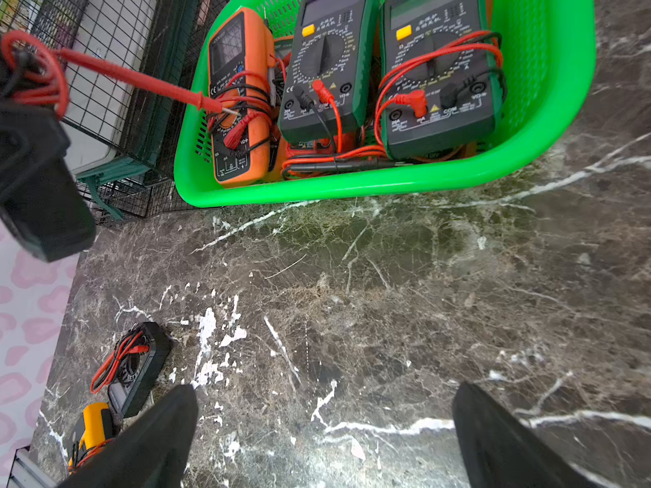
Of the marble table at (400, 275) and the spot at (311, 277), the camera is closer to the marble table at (400, 275).
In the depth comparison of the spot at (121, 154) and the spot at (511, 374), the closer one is the spot at (511, 374).
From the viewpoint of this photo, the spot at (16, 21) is 38.5 centimetres away.
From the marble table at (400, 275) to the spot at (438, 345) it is 6.6 centimetres.
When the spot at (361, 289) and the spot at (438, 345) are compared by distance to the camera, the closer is the spot at (438, 345).
